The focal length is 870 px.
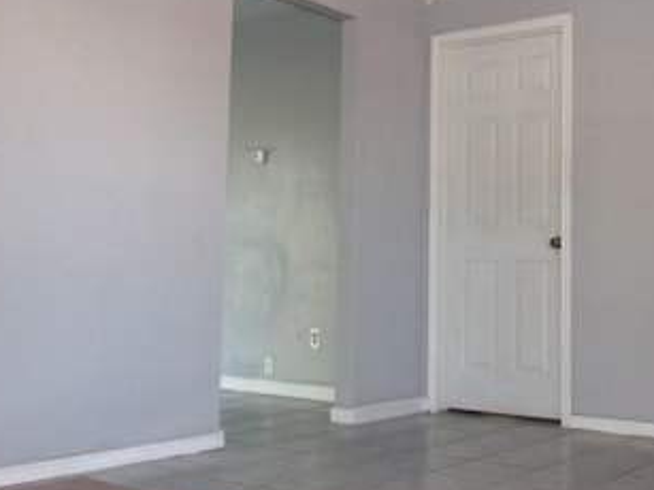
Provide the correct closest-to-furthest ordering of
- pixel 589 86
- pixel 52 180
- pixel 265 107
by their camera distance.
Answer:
pixel 52 180, pixel 589 86, pixel 265 107

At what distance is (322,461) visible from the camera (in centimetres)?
376

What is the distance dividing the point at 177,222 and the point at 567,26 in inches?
94.5

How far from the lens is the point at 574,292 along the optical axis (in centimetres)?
459

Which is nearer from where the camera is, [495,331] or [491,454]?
[491,454]

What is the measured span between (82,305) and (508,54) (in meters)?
2.81

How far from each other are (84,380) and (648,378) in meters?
2.71

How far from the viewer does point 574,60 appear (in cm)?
464

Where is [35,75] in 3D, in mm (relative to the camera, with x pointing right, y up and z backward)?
(-1092, 643, -3378)

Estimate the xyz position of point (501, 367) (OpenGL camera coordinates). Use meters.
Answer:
(1.01, -0.70, -4.93)

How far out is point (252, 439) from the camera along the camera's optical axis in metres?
4.27

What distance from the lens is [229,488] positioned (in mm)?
3300

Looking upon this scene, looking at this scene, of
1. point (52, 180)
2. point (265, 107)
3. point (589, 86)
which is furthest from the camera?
point (265, 107)

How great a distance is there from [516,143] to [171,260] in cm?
215

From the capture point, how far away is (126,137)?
367 centimetres

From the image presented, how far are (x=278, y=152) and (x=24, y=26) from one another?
278 cm

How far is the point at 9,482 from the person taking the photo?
3288mm

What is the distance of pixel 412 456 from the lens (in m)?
3.83

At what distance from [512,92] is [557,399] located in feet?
5.77

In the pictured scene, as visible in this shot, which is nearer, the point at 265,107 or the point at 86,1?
the point at 86,1

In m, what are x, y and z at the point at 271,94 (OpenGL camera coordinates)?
(-0.37, 1.05, -6.06)

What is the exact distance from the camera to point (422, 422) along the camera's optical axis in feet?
15.5
